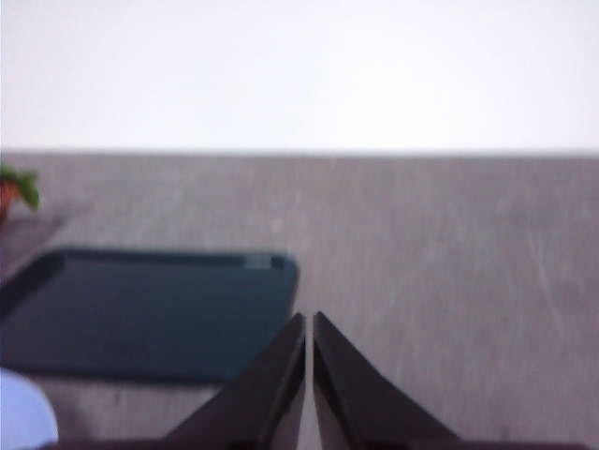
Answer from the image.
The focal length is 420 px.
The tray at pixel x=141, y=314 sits 358 millimetres from the camera.
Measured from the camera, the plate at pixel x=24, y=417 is 263 millimetres away.
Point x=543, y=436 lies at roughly 251 millimetres from the camera.
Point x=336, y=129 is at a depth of 723 millimetres.
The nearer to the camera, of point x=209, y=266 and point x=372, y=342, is point x=372, y=342.
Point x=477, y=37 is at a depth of 634 millimetres.
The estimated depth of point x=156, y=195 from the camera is 594 millimetres.
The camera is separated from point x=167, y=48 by 700 millimetres.
